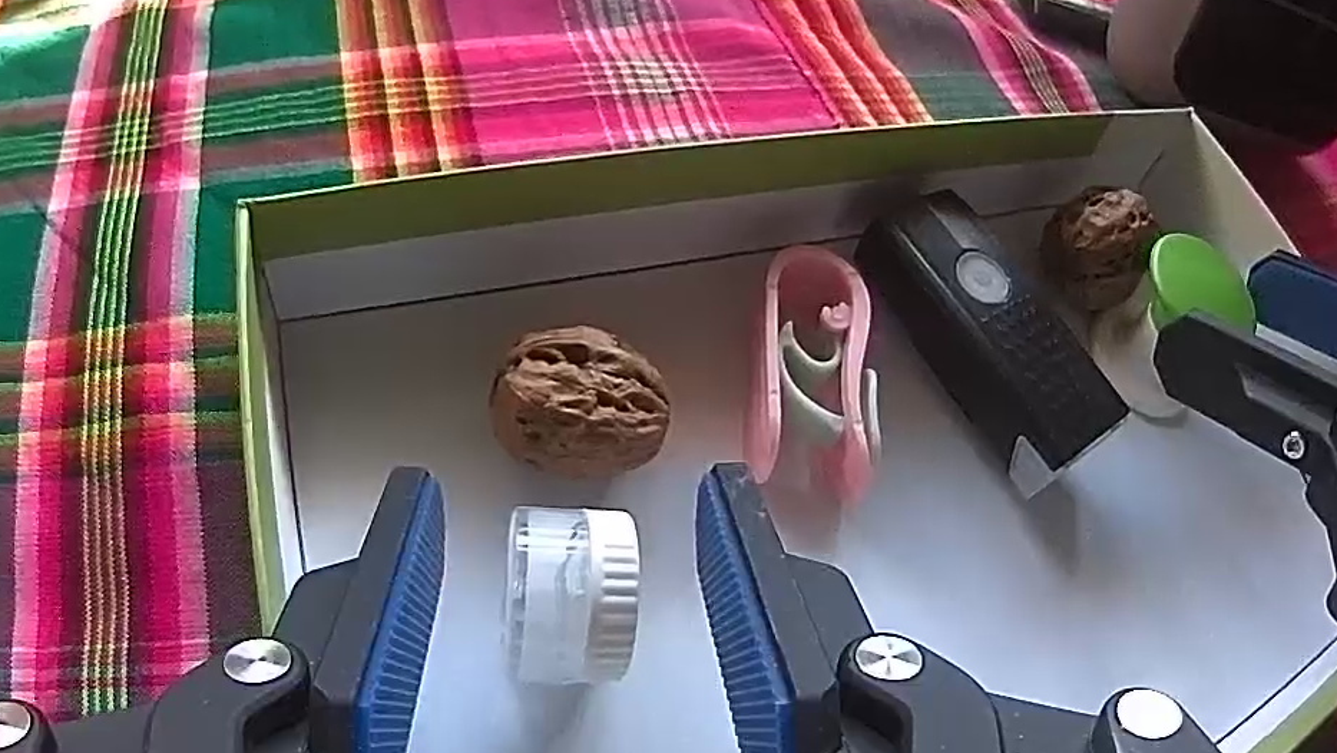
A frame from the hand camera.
Tell me the width of the walnut located at (578, 400) in the real world. Answer in mm. 30 mm
What is the true 3D distance from the pink clip located at (808, 380) to the walnut located at (578, 400)? Answer in mm. 48 mm
